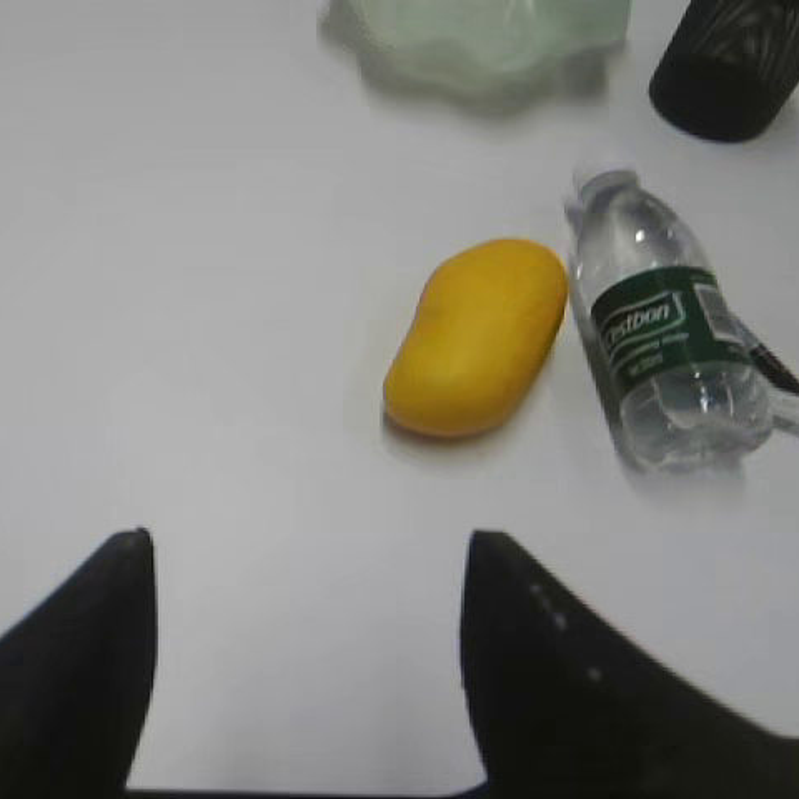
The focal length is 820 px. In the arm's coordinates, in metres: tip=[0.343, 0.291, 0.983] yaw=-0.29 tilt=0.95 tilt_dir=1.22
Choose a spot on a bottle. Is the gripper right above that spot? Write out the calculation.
Bottle: pixel (694, 406)
Where the gripper would land: (247, 790)
Offset right in the image ≈ 0.181 m
Offset up in the image ≈ 0.142 m
Image right, in the arm's axes = (cos(yaw), sin(yaw)) = (cos(-0.29), sin(-0.29)) = (0.958, -0.286)
Image up, in the arm's axes = (-sin(yaw), cos(yaw)) = (0.286, 0.958)
Move = offset right × image right + offset up × image up = 0.181 × (0.958, -0.286) + 0.142 × (0.286, 0.958) = (0.214, 0.084) m
Goal = tip + move = (0.343, 0.291) + (0.214, 0.084) = (0.557, 0.375) m
Distance to move = √(0.214² + 0.084²) = 0.230 m
Lined up (within 0.02 m)? 0.230 ≥ 0.02, so no
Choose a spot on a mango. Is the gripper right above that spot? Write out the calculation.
Mango: pixel (486, 320)
Where the gripper would land: (247, 790)
Offset right in the image ≈ 0.098 m
Offset up in the image ≈ 0.182 m
Image right, in the arm's axes = (cos(yaw), sin(yaw)) = (cos(-0.29), sin(-0.29)) = (0.958, -0.286)
Image up, in the arm's axes = (-sin(yaw), cos(yaw)) = (0.286, 0.958)
Move = offset right × image right + offset up × image up = 0.098 × (0.958, -0.286) + 0.182 × (0.286, 0.958) = (0.146, 0.146) m
Goal = tip + move = (0.343, 0.291) + (0.146, 0.146) = (0.489, 0.437) m
Distance to move = √(0.146² + 0.146²) = 0.206 m
Lined up (within 0.02 m)? 0.206 ≥ 0.02, so no
